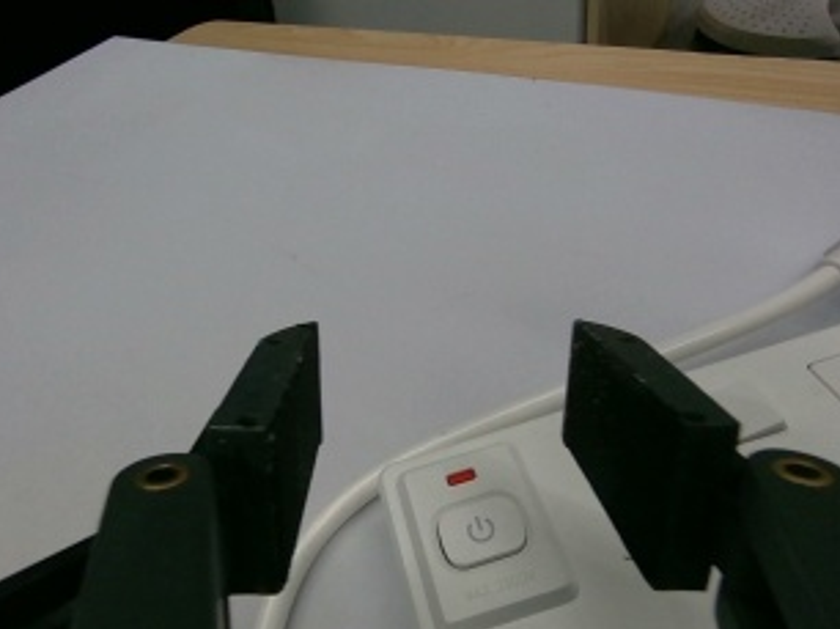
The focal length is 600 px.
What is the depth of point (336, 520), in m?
0.159
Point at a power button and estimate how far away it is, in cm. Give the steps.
Pixel: (481, 528)
Endpoints: (440, 543), (523, 516)
Size in the image = √((523 − 440)² + (543 − 516)²) = 87 px
Real size ≈ 1.9 cm
Depth = focal length × real size / size in the image = 600 × 1.9 / 87 = 13.1 cm
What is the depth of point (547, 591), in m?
0.116
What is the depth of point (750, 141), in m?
0.248
